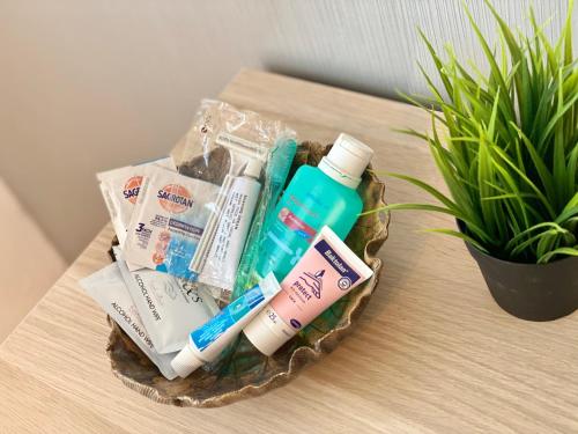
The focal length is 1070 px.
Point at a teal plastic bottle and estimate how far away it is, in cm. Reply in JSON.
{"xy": [315, 205], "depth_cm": 86.0}
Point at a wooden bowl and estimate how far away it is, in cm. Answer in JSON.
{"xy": [243, 355], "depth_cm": 88.1}
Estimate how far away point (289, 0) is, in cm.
98.2
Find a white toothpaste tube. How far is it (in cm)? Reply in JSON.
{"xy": [232, 229], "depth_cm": 90.7}
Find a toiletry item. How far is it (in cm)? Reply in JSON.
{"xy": [265, 213], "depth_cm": 91.6}
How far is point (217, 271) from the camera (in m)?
0.906
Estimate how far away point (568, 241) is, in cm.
74.2
